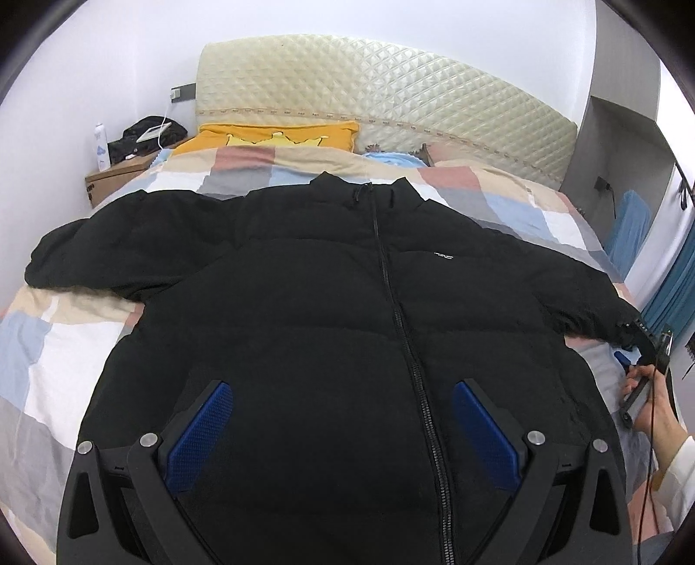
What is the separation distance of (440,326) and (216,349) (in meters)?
0.219

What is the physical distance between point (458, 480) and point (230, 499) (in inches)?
5.93

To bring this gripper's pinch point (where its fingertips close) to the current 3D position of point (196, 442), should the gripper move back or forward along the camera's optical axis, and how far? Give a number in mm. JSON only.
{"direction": "back", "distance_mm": 56}

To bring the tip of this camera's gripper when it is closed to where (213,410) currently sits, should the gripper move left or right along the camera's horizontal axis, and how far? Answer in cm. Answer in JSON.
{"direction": "left", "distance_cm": 5.2}

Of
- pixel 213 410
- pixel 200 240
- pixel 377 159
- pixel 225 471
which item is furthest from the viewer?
pixel 377 159

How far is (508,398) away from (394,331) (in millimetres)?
127

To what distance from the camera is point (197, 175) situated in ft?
1.894

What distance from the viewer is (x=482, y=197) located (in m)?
0.683

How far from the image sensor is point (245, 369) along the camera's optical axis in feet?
0.656

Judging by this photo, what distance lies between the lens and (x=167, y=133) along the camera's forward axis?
80.9 cm

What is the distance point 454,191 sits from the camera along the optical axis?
0.681 meters

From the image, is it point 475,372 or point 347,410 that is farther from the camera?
point 475,372

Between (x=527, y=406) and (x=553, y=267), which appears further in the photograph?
(x=553, y=267)

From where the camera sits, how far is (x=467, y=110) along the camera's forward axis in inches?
30.86

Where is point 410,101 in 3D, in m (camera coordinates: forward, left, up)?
(0.796, -0.257, 0.781)

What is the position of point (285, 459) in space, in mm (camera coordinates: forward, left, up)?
(149, 38, -101)

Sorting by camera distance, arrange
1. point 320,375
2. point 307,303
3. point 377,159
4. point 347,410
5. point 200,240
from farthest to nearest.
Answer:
1. point 377,159
2. point 200,240
3. point 307,303
4. point 320,375
5. point 347,410

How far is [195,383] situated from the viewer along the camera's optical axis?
190 millimetres

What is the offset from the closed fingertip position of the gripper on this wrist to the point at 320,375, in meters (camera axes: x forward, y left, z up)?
(0.069, 0.018, -0.021)

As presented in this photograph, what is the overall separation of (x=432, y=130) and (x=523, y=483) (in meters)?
1.142

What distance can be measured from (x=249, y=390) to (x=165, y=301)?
16.0 cm

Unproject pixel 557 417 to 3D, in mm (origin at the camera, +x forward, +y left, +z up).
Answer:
(183, -210, -112)

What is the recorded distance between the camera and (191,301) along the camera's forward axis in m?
0.253

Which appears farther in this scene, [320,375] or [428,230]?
[428,230]

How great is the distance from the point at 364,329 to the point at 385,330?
0.067ft

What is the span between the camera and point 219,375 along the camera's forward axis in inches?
7.74

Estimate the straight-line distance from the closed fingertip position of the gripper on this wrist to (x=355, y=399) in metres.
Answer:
0.066
